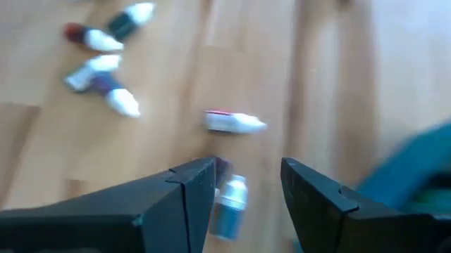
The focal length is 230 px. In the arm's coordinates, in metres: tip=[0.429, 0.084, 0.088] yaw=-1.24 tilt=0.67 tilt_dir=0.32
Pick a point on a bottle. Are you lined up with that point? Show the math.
Bottle: pixel (88, 36)
Spot straight below the gripper: (241, 180)
Offset right in the picture ≈ -0.140 m
Offset up in the picture ≈ 0.125 m
Picture right, in the arm's axes = (cos(yaw), sin(yaw)) = (cos(-1.24), sin(-1.24)) = (0.325, -0.946)
Picture up, in the arm's axes = (-sin(yaw), cos(yaw)) = (0.946, 0.325)
Move = offset right × picture right + offset up × picture up = -0.140 × (0.325, -0.946) + 0.125 × (0.946, 0.325) = (0.073, 0.173) m
Goal = tip + move = (0.429, 0.084) + (0.073, 0.173) = (0.502, 0.257) m
Distance to move = √(0.073² + 0.173²) = 0.188 m
Lined up (within 0.02 m)? 0.188 ≥ 0.02, so no
